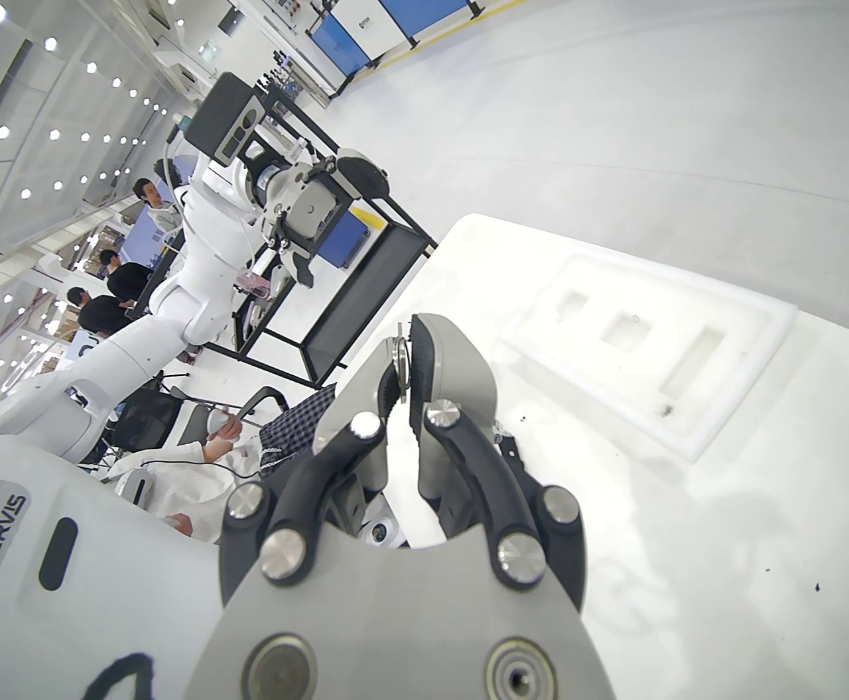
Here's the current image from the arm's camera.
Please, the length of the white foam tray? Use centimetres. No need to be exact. 30 cm
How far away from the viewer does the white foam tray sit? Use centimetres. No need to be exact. 38 cm
